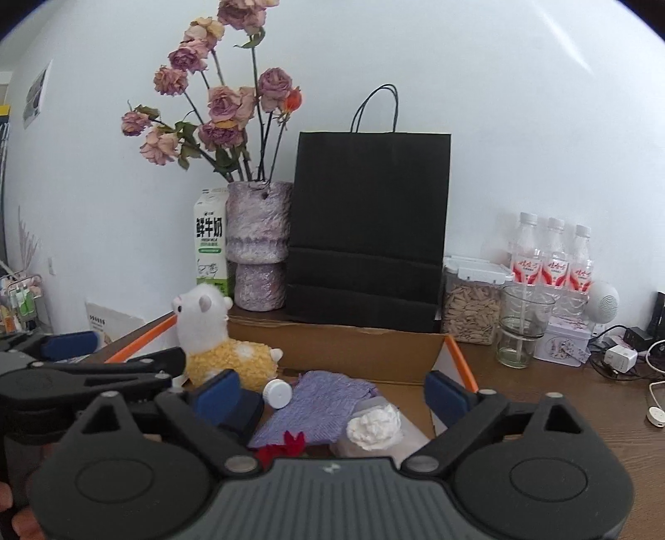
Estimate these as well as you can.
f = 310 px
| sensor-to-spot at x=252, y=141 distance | 48.8 cm |
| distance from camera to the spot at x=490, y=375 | 38.1 cm |
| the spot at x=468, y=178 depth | 49.2 cm |
